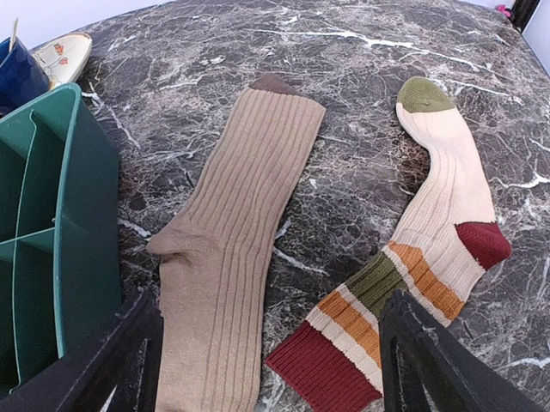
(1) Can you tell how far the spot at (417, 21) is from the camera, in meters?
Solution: approximately 0.295 m
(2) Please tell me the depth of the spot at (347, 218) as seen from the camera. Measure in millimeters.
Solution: approximately 211 mm
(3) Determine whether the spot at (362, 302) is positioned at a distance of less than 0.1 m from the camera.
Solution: nope
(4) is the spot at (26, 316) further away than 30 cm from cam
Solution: nope
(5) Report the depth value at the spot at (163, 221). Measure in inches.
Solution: approximately 8.8 in
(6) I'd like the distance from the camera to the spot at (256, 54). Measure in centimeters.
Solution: approximately 28.5 cm
